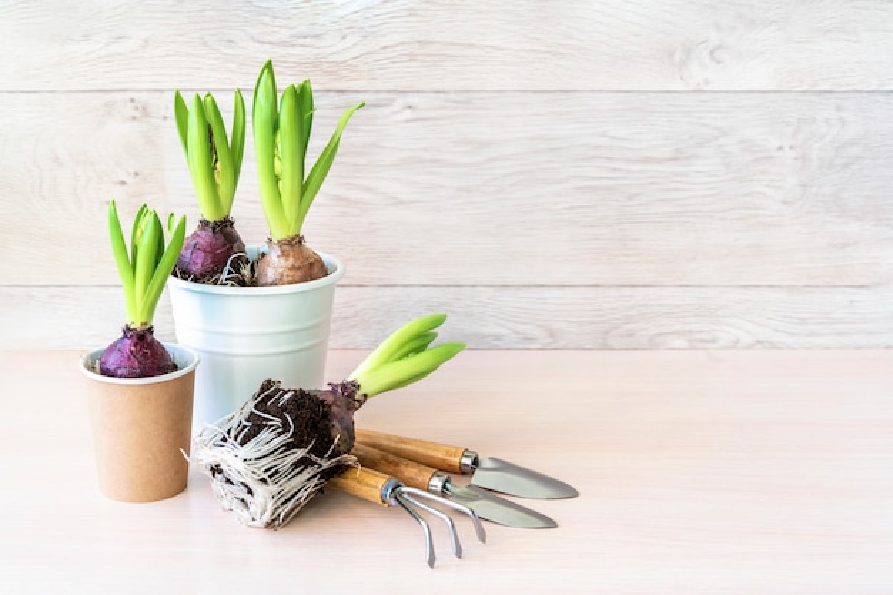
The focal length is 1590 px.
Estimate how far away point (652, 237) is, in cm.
127.7
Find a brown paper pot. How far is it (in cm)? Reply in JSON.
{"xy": [141, 428], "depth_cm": 96.8}
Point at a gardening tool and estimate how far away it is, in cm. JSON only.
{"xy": [471, 465], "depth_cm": 103.0}
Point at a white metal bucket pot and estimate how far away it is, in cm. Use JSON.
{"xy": [253, 337], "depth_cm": 103.3}
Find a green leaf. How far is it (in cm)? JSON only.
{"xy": [268, 150], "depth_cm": 103.6}
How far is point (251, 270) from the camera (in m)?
1.071
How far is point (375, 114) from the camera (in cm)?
124.2
